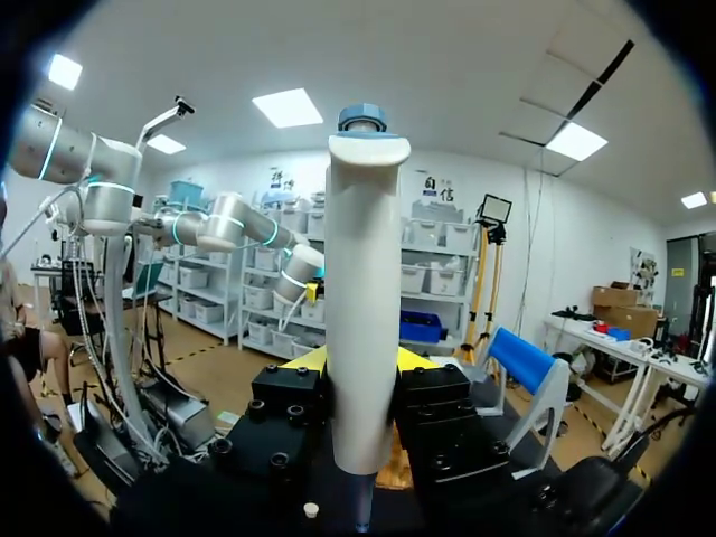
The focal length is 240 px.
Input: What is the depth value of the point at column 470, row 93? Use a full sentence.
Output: From the lens, the point at column 470, row 93 is about 1.44 m away.
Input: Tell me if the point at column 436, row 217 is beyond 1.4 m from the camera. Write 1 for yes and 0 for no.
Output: 1
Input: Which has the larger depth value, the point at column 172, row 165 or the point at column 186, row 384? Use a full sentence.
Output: Depth comparison of the point at column 172, row 165 and the point at column 186, row 384: the farther is the point at column 172, row 165.
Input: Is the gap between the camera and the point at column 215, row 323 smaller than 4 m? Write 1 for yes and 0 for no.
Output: 1
